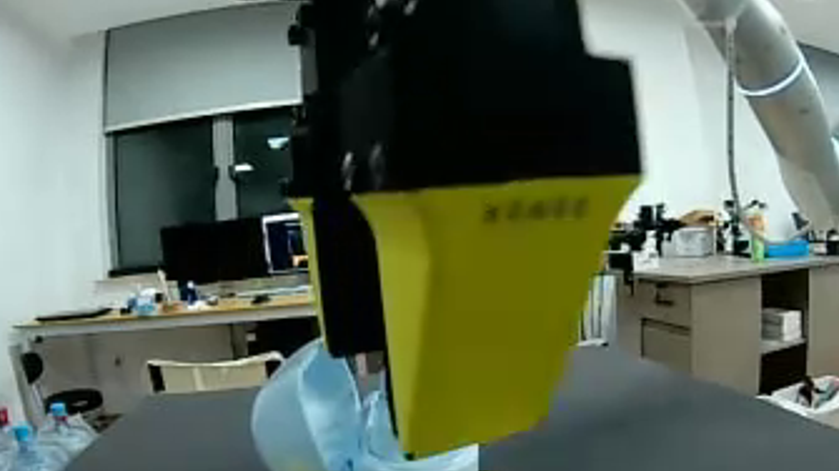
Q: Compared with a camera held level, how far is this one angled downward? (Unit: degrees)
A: 0
